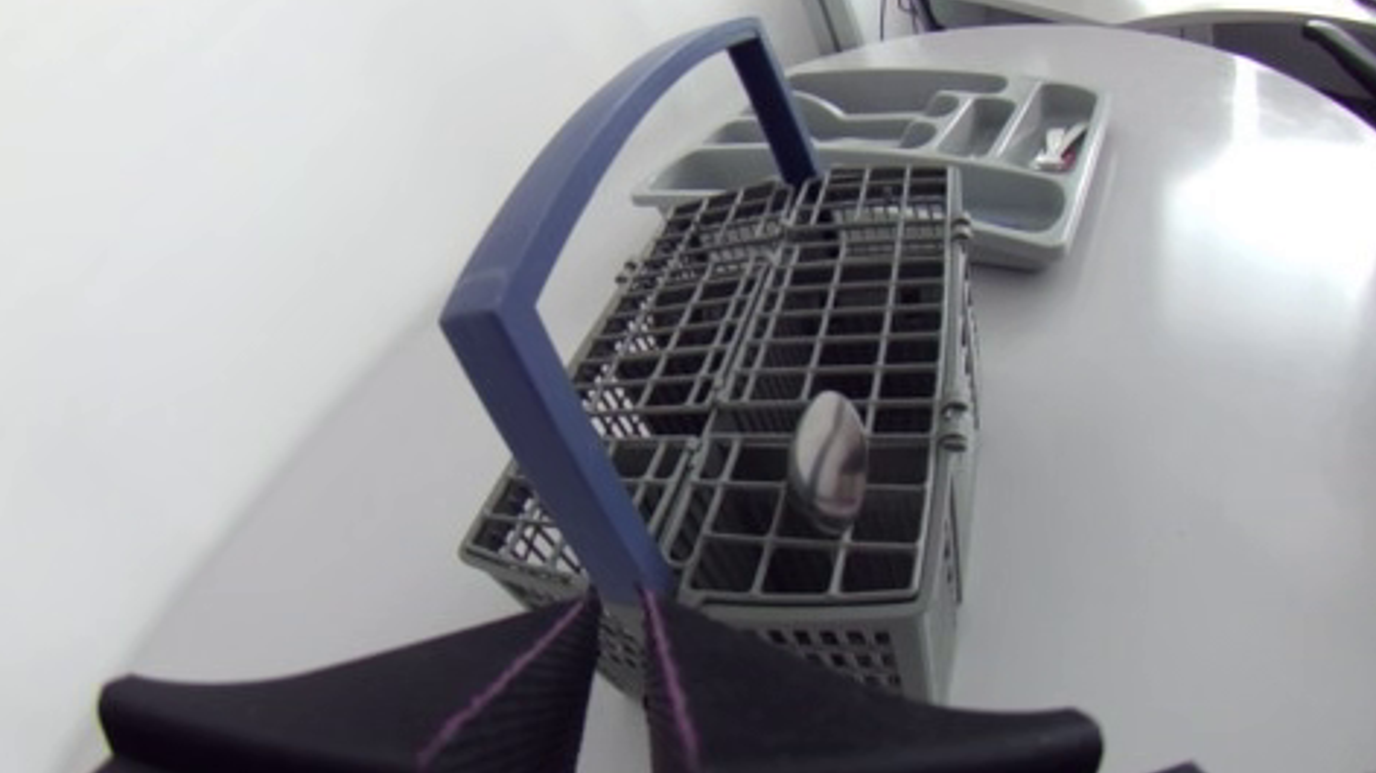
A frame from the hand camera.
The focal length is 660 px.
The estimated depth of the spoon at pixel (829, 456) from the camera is 15.4 centimetres.
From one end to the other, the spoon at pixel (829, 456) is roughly 3.4 centimetres.
